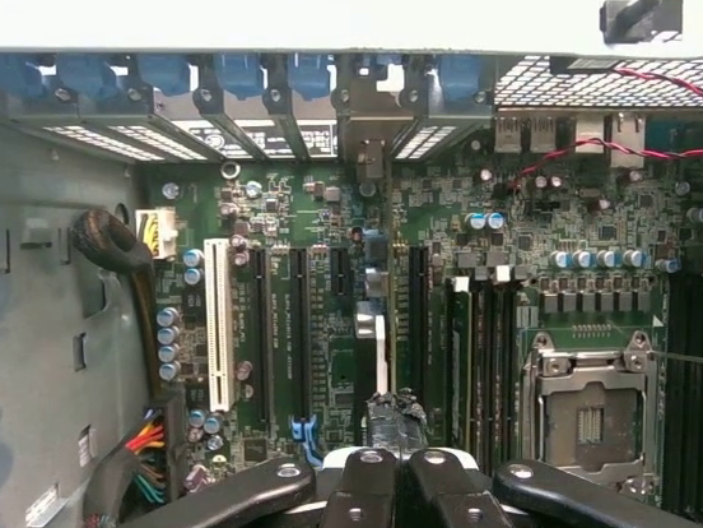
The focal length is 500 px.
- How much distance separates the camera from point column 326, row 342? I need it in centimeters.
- Close to 26.4 cm.
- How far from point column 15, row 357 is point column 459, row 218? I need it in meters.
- Estimated: 0.199 m.
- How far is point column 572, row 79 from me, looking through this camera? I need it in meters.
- Maybe 0.179 m.
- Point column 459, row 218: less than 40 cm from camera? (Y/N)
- Y
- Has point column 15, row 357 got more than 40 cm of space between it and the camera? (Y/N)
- N
